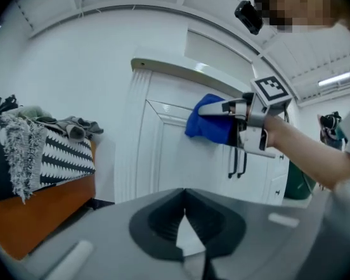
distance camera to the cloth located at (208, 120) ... 20 centimeters
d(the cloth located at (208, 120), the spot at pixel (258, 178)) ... 36 centimeters
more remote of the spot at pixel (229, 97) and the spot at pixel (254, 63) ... the spot at pixel (254, 63)
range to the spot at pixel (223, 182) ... 26 centimeters
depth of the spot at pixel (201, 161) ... 25 centimeters
